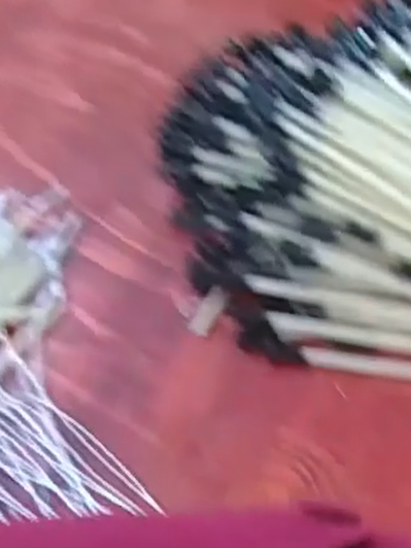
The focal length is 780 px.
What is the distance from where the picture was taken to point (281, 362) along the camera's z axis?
44.2cm

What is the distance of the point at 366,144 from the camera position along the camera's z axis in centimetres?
46.1

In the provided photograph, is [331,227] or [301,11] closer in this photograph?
[331,227]

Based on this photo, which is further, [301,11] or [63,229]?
[301,11]

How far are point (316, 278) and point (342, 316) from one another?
1.04 inches

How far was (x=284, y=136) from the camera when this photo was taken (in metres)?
0.461

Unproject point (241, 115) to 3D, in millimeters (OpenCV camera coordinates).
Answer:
(22, -94, 478)

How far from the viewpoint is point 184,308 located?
46.7 cm

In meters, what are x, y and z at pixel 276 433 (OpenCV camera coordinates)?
(0.039, 0.088, 0.425)

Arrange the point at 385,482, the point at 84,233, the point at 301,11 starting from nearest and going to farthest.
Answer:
the point at 385,482 → the point at 84,233 → the point at 301,11

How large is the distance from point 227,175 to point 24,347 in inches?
6.12

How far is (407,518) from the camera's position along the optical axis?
391 millimetres

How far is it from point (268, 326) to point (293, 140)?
0.109 metres

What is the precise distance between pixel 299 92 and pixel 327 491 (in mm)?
240

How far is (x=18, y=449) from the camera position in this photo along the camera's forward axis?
1.400 ft

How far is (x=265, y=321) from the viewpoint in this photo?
44.6cm

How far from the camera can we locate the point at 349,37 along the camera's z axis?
51.6cm

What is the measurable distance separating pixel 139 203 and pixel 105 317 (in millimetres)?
91

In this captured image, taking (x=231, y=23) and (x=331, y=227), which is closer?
(x=331, y=227)

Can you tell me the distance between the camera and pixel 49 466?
1.384 ft

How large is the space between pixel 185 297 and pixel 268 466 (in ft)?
0.378

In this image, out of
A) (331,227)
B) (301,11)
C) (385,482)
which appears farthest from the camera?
(301,11)

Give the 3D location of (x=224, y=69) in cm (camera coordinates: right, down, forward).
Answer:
(1.3, -12.7, 50.2)
